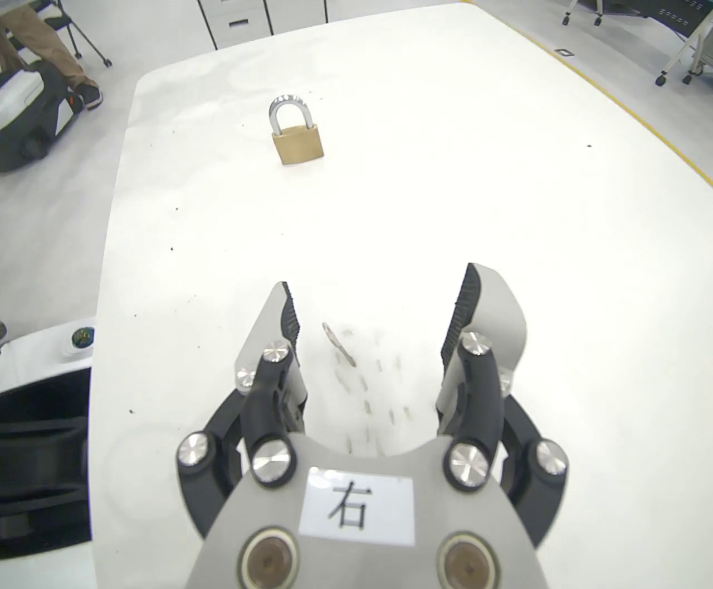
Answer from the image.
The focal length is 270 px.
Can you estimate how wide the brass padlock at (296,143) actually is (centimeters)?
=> About 4 cm.
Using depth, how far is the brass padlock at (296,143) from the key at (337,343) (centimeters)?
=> About 20 cm.
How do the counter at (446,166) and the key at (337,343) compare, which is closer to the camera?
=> The key.
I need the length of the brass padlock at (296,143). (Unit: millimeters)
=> About 61 mm.
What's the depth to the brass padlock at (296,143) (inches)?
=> About 10 in.
